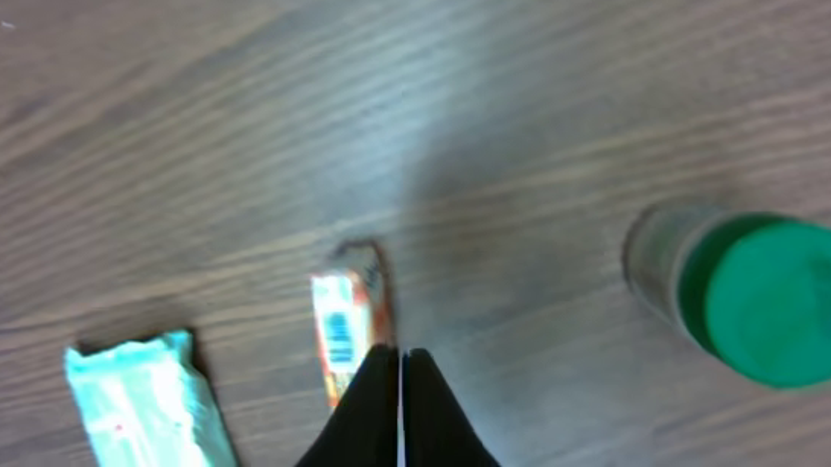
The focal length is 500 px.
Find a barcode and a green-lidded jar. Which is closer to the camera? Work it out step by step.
Barcode: pixel (337, 321), depth: about 22.6 cm
Green-lidded jar: pixel (760, 282), depth: about 18.6 cm
Compare the depths: 18.6 < 22.6
Closer to the camera: green-lidded jar
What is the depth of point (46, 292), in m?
0.29
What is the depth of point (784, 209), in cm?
26.2
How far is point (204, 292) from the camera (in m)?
0.29
